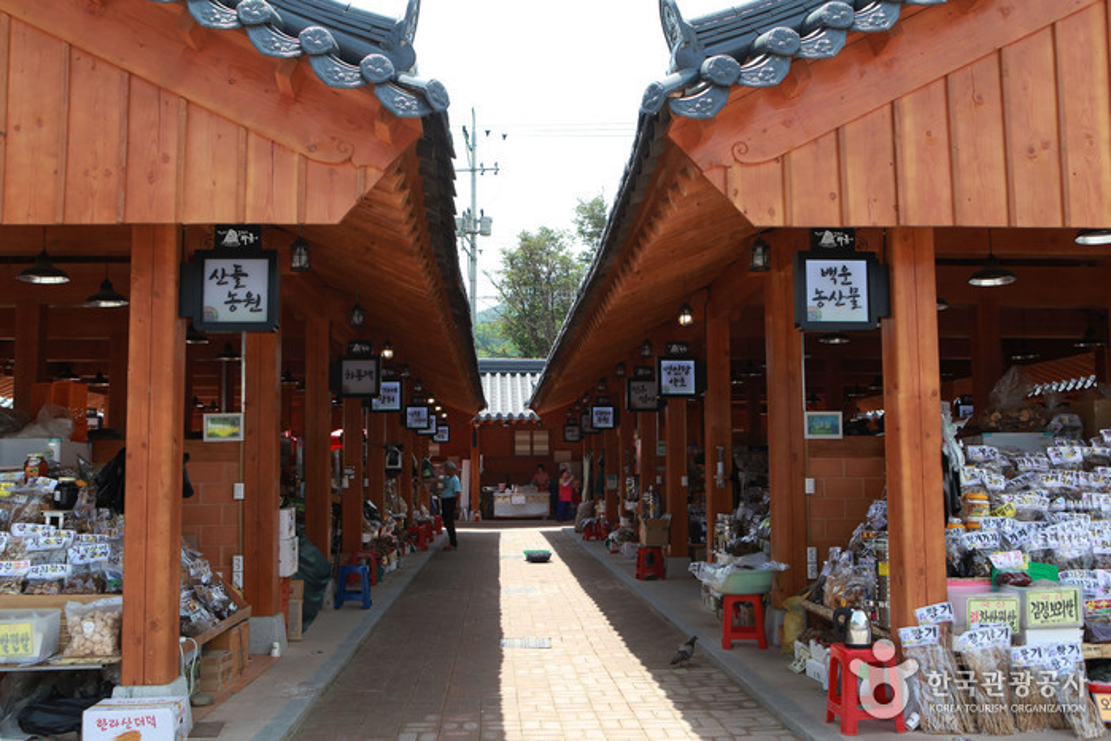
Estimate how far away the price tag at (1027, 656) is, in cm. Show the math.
Opposite edges: (1010, 657), (1043, 657)
Actual size ≈ 22.0 cm
Apparent size = 1043 - 1010 = 33 px
Focal length ≈ 960 px
Depth = focal length * actual size / apparent size = 960 * 22.0 / 33 = 640.0 cm
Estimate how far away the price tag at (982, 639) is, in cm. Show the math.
Opposite edges: (954, 642), (1011, 636)
Actual size ≈ 37.7 cm
Apparent size = sqrt((1011 - 954)^2 + (642 - 636)^2) = 57 px
Depth = focal length * actual size / apparent size = 960 * 37.7 / 57 = 634.9 cm
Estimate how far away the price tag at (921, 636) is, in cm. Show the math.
Opposite edges: (899, 638), (939, 633)
Actual size ≈ 27.1 cm
Apparent size = sqrt((939 - 899)^2 + (638 - 633)^2) = 40 px
Depth = focal length * actual size / apparent size = 960 * 27.1 / 40 = 650.4 cm
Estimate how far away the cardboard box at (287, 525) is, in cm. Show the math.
Opposite edges: (287, 507), (287, 539)
Actual size ≈ 32.1 cm
Apparent size = 539 - 507 = 32 px
Depth = focal length * actual size / apparent size = 960 * 32.1 / 32 = 963.0 cm
